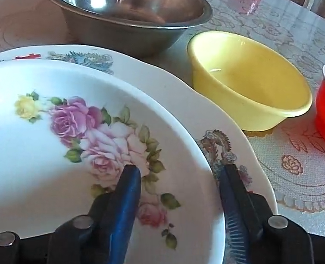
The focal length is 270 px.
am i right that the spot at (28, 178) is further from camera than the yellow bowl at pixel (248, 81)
no

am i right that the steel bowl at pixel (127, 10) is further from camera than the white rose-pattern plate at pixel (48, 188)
yes

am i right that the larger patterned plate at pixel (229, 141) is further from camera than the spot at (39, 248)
yes

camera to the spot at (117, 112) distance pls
14.3 centimeters

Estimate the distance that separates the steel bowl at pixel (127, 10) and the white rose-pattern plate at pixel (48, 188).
23.6 centimeters

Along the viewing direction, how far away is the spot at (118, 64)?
16.9 centimeters

